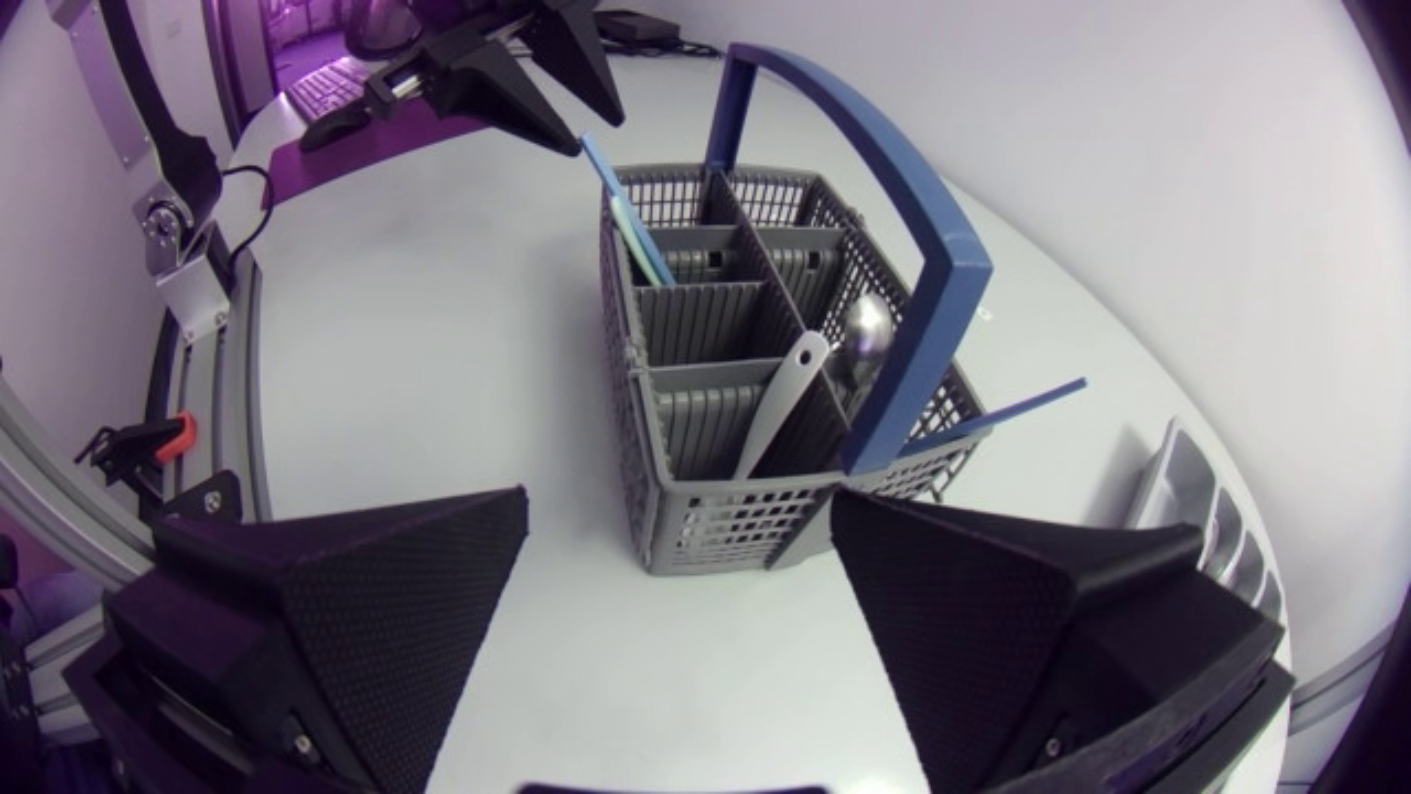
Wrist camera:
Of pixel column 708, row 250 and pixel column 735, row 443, pixel column 735, row 443 is lower.
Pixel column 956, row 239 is 21.0 centimeters above the work surface.
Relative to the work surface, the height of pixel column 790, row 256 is 9.5 centimeters.
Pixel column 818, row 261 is 9.1 centimeters above the work surface.
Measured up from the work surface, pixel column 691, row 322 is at 9.3 centimeters.
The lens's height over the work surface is 26.5 centimeters.
